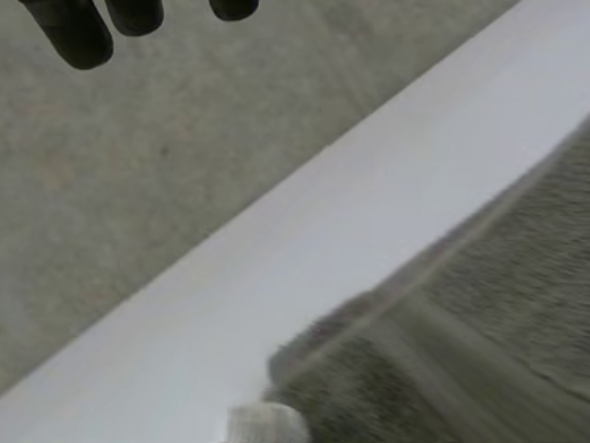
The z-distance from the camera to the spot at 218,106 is 65.1 cm.
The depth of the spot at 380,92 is 69.5 cm.
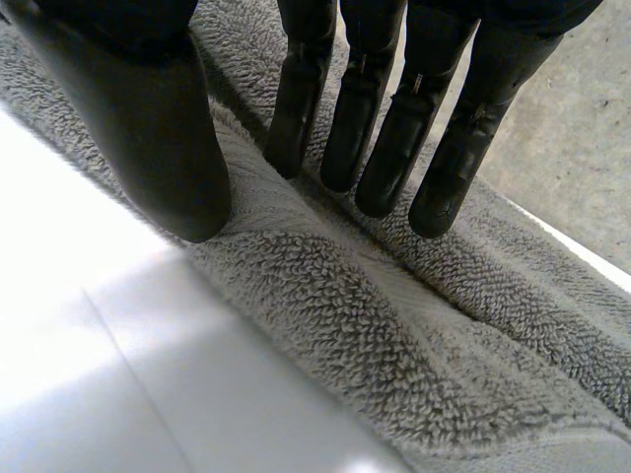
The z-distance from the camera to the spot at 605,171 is 46.3 cm.
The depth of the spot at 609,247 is 46.8 cm.
